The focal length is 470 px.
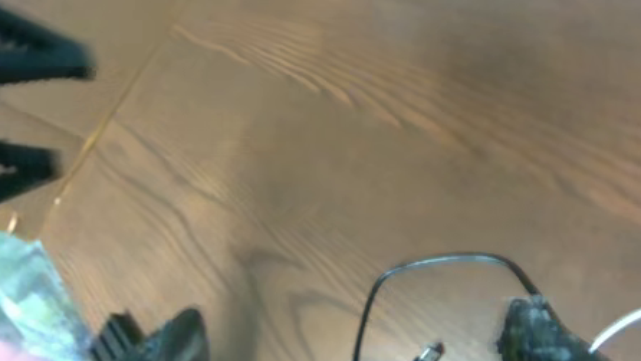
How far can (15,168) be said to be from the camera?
23.3 cm

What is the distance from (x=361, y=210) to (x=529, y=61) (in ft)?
0.716

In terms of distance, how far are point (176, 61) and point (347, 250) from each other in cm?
52.6

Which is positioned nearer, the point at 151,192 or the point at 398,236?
the point at 398,236

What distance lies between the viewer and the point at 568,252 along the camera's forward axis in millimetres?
352

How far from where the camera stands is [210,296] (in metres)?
0.562

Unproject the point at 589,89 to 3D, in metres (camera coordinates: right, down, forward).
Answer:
(0.233, -0.078, 0.389)

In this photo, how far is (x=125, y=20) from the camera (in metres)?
0.839

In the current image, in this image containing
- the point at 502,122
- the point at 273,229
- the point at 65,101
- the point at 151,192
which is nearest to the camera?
the point at 502,122

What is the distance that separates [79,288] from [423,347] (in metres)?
0.572

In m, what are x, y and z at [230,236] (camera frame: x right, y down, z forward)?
(-0.109, 0.069, 0.580)

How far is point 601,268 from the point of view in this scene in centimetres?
33.5

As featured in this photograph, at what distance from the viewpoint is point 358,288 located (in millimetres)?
449

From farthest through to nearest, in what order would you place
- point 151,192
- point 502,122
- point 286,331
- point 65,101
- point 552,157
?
point 65,101
point 151,192
point 286,331
point 502,122
point 552,157

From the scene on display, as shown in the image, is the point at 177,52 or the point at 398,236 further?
the point at 177,52

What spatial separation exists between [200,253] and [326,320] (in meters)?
0.218

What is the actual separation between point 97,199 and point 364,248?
0.542 m

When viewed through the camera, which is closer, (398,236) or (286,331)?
(398,236)

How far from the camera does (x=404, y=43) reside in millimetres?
533

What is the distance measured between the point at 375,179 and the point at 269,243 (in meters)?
0.148

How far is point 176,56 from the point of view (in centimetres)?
82.8

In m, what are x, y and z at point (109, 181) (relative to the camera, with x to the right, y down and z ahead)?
(-0.352, 0.003, 0.799)

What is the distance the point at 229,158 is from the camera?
0.638 metres
